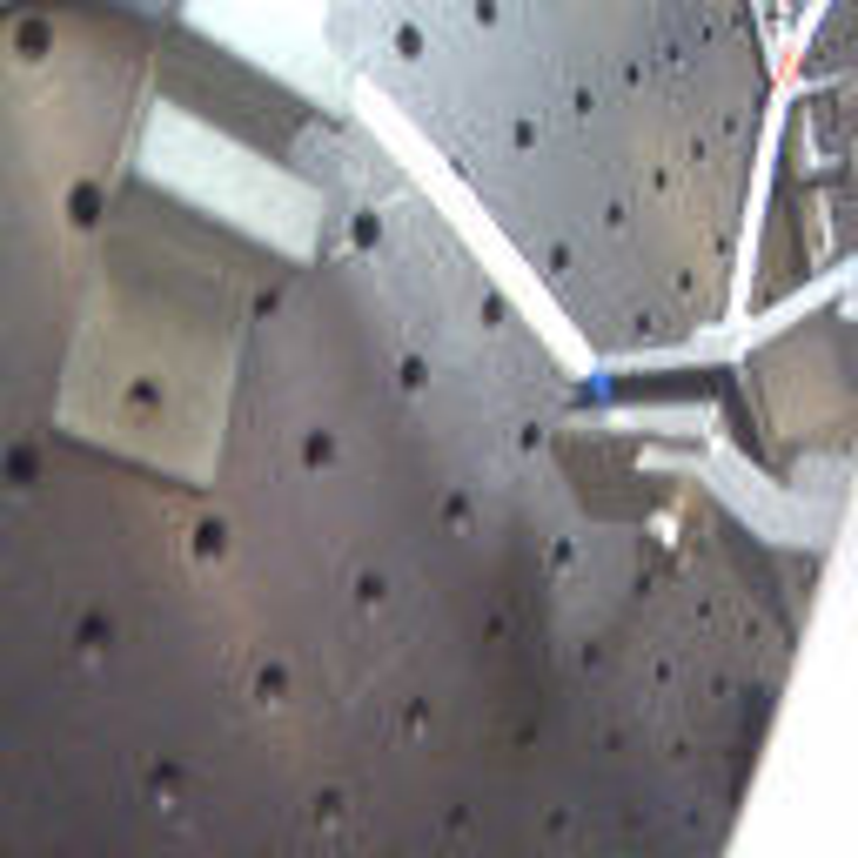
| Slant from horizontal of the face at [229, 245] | 90 degrees |
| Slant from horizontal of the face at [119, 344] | 1 degree |
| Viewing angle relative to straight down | 35 degrees |
